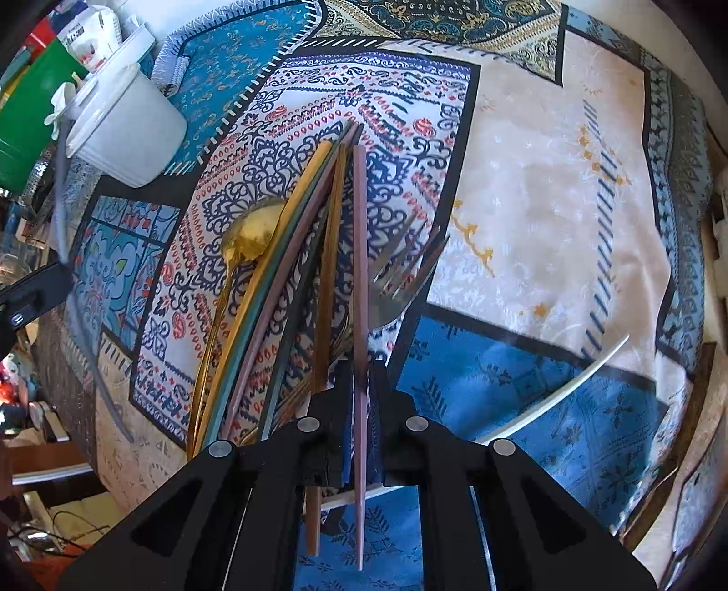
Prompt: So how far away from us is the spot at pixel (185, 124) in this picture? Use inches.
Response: Roughly 7.1 in.

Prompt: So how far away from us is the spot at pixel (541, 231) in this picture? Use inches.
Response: Roughly 4.7 in.

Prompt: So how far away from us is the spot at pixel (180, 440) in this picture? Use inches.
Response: Roughly 5.5 in.

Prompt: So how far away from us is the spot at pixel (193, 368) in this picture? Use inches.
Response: Roughly 5.7 in.

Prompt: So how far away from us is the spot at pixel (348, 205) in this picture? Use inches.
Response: Roughly 5.5 in.

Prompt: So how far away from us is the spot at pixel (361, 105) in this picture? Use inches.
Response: Roughly 6.0 in.

